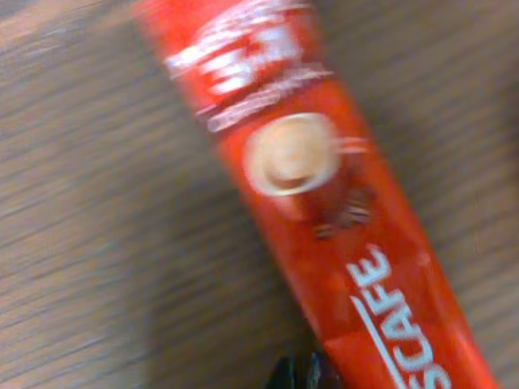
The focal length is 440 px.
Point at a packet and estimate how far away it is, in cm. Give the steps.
Position in the image: (240, 54)
Edges: (283, 272), (407, 202)
Apparent size = √((407 − 283)² + (272 − 202)²) = 142 px
Actual size ≈ 2.7 cm
Distance = focal length × actual size ÷ apparent size = 440 × 2.7 ÷ 142 = 8.4 cm
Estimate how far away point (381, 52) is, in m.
0.105
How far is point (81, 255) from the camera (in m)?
0.102
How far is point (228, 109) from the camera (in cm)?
8.6
